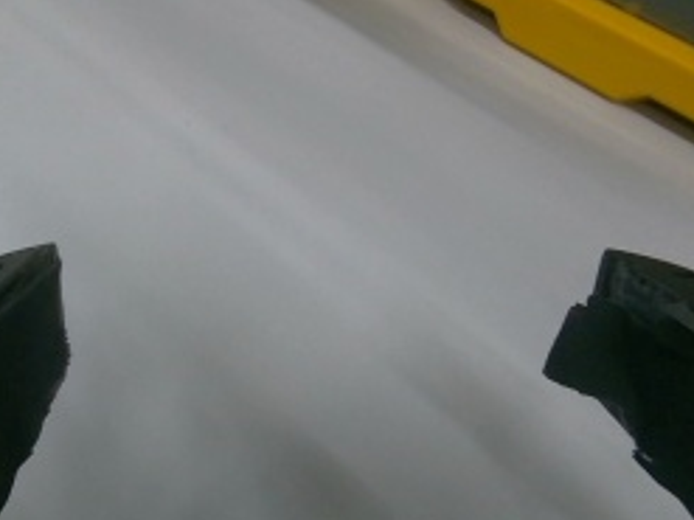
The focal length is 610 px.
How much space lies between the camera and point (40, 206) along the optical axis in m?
0.150

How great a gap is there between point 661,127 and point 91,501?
0.226 metres

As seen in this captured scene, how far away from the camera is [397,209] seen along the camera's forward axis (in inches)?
7.12

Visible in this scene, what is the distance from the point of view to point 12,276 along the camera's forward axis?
68mm

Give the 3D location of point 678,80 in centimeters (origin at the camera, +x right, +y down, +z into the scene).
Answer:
(11.2, -6.2, 22.5)

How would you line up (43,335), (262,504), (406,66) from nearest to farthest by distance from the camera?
(43,335) → (262,504) → (406,66)

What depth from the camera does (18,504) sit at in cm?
10.9

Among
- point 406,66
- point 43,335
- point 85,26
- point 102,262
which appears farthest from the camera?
point 406,66

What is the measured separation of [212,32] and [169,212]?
3.39 inches

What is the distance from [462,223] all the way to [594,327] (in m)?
0.095

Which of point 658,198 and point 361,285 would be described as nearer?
point 361,285

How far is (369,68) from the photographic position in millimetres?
220

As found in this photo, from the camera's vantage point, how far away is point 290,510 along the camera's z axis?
123 mm

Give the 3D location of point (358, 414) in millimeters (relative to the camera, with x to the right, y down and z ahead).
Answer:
(2, 35, 139)

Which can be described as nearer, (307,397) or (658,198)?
(307,397)

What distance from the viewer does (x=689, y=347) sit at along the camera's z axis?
7.7 centimetres

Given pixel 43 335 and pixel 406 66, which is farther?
pixel 406 66

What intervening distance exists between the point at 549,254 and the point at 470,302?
0.110ft

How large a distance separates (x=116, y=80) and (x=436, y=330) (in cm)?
12.4

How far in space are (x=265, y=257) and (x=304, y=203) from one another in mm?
23

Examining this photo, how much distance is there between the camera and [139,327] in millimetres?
138

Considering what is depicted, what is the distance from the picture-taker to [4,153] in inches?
6.19

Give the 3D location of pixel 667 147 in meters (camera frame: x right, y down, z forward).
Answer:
(0.112, -0.040, 0.232)
